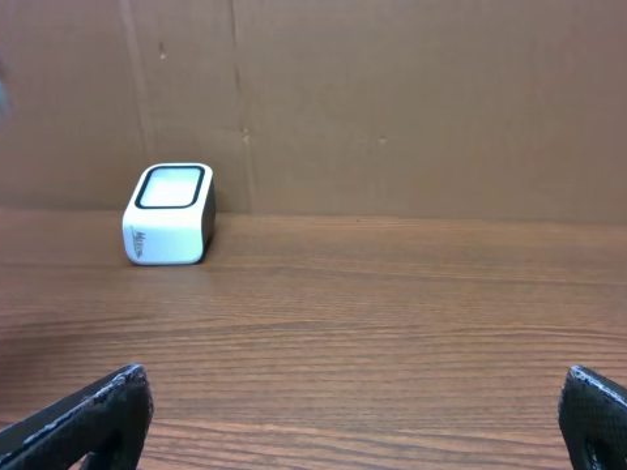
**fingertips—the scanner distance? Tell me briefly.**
44.9 centimeters, roughly.

